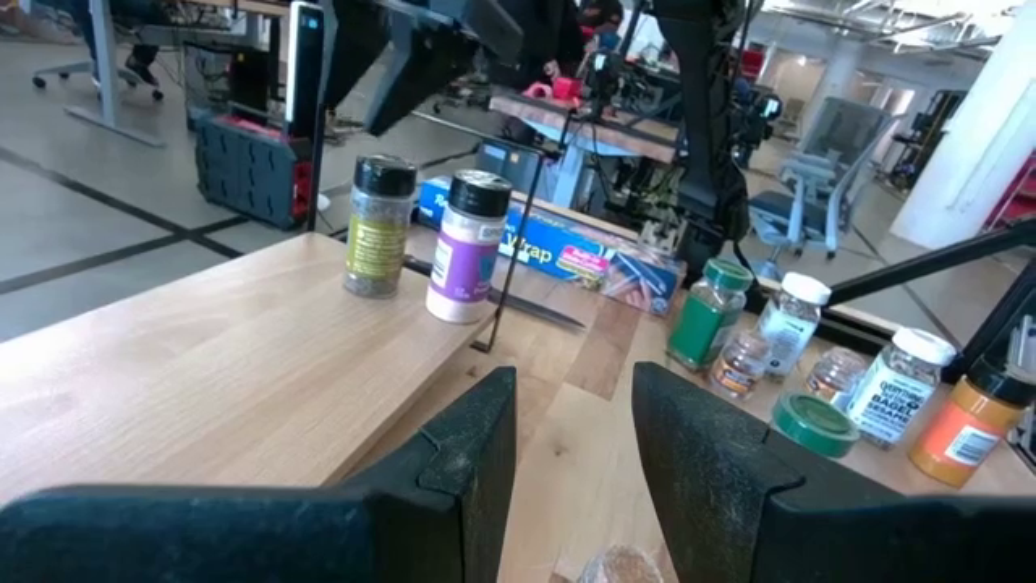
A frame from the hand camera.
[request] Test: the purple label at 465,259 width greater than 2 centimetres? Yes or no?
[reply] yes
